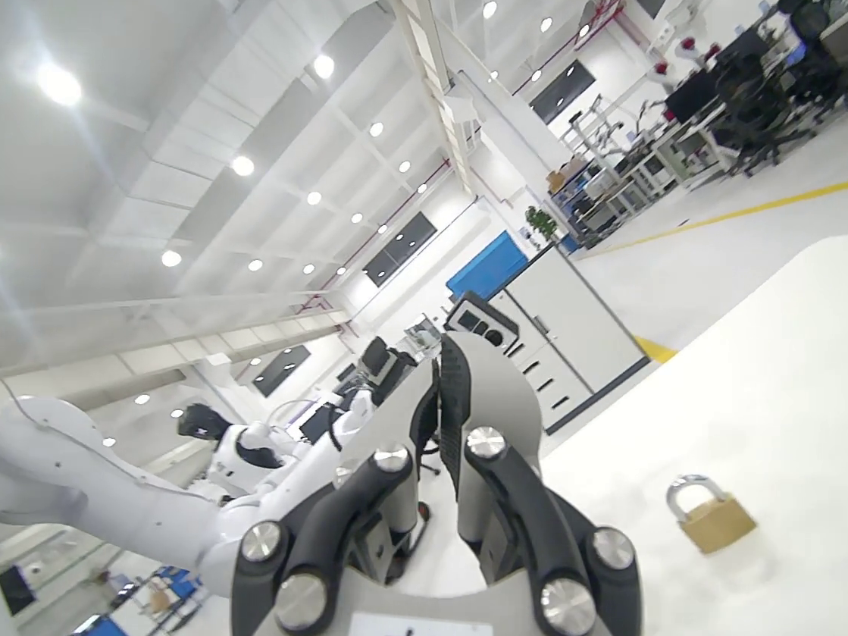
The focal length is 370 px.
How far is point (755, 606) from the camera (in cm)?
20.4
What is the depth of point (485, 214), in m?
6.184
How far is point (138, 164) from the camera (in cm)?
289.6
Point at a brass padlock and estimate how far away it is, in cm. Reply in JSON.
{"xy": [718, 521], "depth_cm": 24.9}
